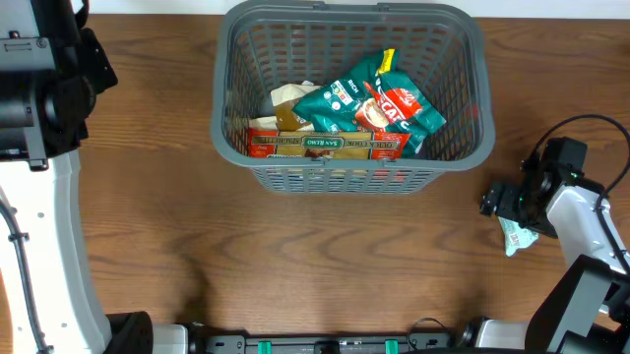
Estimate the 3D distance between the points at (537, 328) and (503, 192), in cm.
36.7
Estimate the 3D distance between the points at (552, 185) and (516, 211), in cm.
16.4
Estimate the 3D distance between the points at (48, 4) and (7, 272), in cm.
21.8
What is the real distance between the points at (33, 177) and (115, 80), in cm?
23.6
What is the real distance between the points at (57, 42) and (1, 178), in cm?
12.6
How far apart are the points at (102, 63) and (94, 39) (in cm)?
2.7
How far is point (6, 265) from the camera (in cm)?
34.6
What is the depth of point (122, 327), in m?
0.43
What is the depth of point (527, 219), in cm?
76.8
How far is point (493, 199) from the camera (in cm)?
82.6
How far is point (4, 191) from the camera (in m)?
0.33
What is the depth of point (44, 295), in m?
0.35
